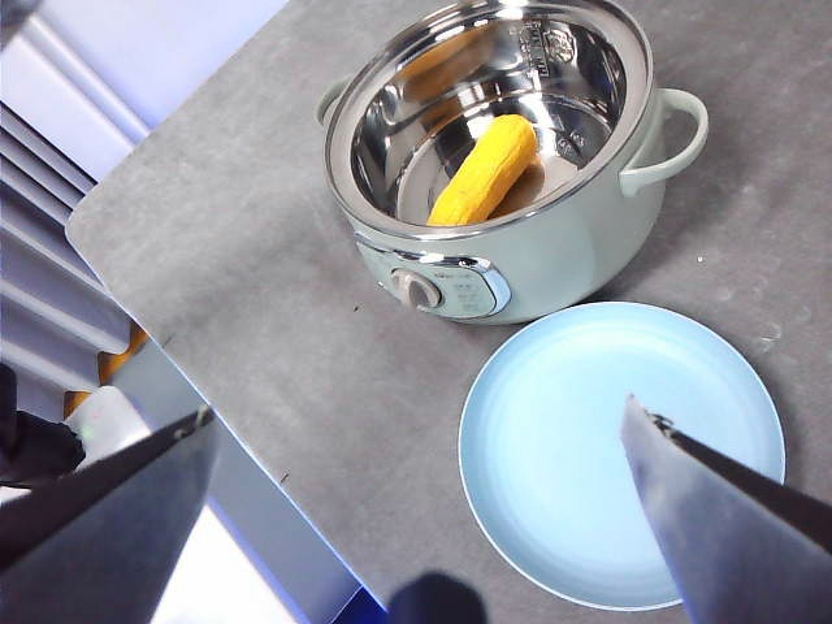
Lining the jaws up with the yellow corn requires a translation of 6 cm to the right and 2 cm up.
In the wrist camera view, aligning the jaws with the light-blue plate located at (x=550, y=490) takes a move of 8 cm to the right and 18 cm down.
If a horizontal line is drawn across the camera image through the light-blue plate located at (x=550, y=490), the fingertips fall above it.
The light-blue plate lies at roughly 39 cm from the camera.
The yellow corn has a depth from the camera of 45 cm.
